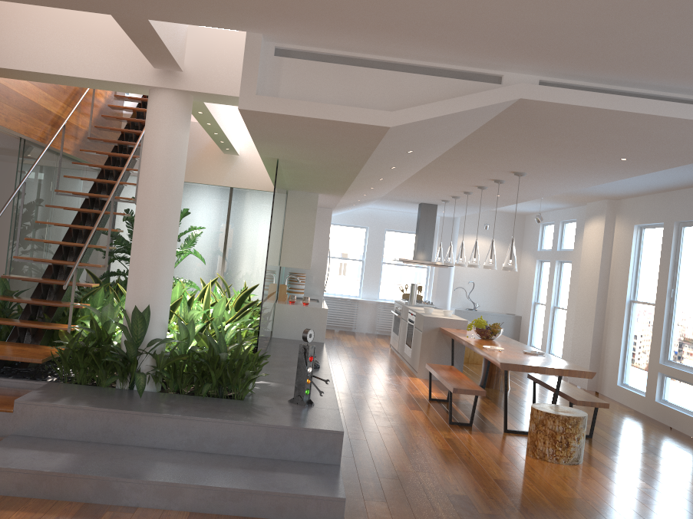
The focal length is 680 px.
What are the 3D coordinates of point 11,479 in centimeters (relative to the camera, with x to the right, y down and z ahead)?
(-182, 120, 371)

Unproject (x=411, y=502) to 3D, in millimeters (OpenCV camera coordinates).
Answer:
(411, 1534, 4311)

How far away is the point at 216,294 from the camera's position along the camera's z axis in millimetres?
8007

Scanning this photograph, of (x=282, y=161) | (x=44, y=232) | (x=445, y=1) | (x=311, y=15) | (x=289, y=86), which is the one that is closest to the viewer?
(x=445, y=1)

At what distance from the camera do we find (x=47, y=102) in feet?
21.5

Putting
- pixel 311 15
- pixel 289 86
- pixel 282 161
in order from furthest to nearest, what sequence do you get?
pixel 282 161
pixel 289 86
pixel 311 15

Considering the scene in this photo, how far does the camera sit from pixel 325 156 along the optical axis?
5334 mm

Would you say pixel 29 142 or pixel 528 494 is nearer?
pixel 528 494

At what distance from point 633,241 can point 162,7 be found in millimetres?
7290

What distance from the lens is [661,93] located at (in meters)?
4.14

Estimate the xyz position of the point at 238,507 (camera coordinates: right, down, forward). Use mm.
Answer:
(-600, 1374, 3784)

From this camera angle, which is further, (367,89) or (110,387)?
(110,387)

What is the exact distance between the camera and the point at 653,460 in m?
6.06

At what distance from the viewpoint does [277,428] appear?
439cm

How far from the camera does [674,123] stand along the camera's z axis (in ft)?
13.6

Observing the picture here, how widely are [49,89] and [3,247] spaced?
3557 millimetres

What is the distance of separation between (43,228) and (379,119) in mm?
4672

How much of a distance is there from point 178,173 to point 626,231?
654 centimetres

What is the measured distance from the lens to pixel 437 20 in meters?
3.35

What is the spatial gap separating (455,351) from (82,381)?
532cm

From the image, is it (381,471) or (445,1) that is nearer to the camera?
(445,1)

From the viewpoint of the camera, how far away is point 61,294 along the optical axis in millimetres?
5882

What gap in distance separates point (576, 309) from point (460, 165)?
455cm
